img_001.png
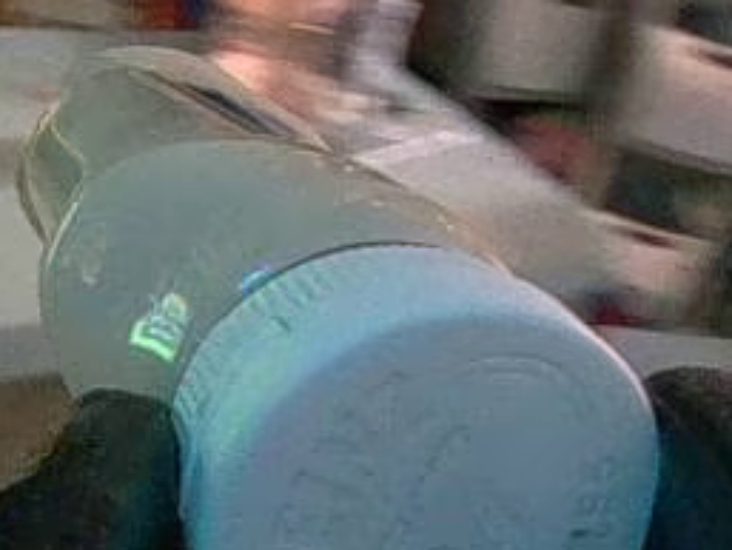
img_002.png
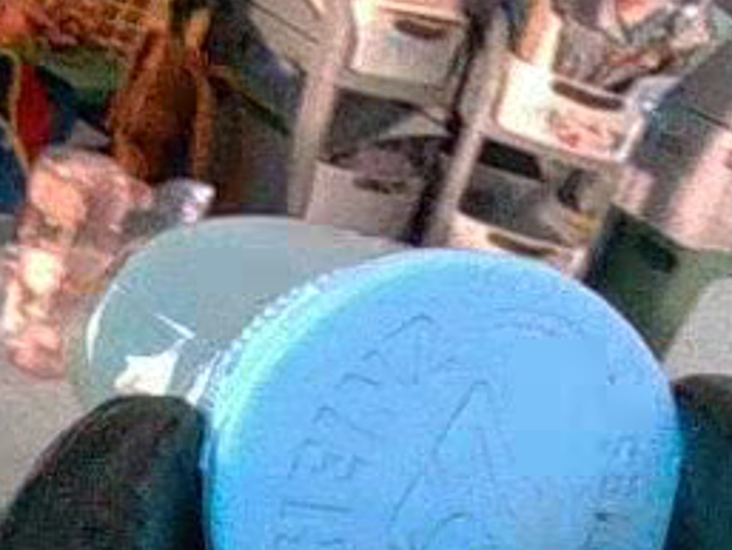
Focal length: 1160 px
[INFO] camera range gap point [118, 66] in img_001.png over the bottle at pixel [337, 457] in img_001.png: 109 mm
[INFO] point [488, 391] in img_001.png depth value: 85 mm
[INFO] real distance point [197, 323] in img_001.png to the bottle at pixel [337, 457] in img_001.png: 21 mm
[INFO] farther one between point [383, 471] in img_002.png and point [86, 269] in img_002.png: point [86, 269] in img_002.png
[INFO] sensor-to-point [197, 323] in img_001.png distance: 97 mm
